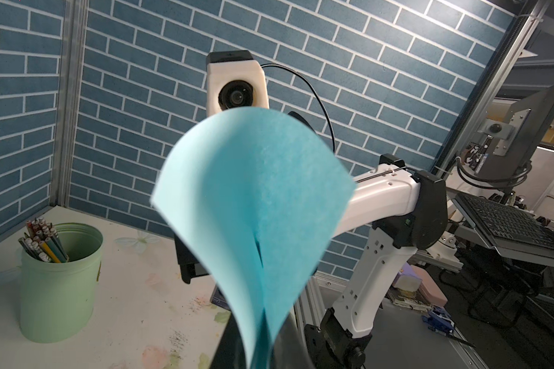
Q1. Is the green pencil cup left or right of the robot hand?
A1. left

Q2. What's the approach distance from the fingertips to the green pencil cup? (Unit: centimeters) Round it. Just the number.
A2. 20

